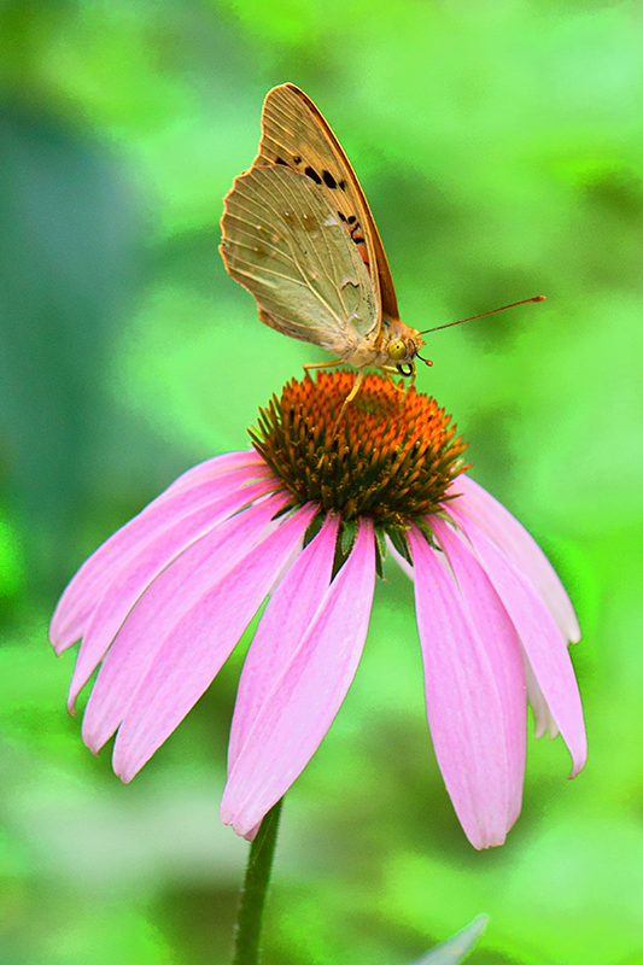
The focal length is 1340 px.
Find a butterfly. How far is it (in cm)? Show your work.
Pixel: (314, 245)
Edge pixels: (266, 98), (357, 390)
Apparent size = sqrt((357 - 266)**2 + (390 - 98)**2) = 306 px
Real size ~ 4.6 cm
Depth = focal length * real size / apparent size = 1340 * 4.6 / 306 = 20.1 cm
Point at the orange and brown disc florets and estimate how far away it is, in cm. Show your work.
Pixel: (361, 450)
Edge pixels: (259, 421), (460, 472)
Apparent size = sqrt((460 - 259)**2 + (472 - 421)**2) = 207 px
Real size ~ 3.1 cm
Depth = focal length * real size / apparent size = 1340 * 3.1 / 207 = 20.1 cm
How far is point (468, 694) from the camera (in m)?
0.17
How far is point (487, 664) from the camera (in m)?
0.17
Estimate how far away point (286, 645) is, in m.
0.17
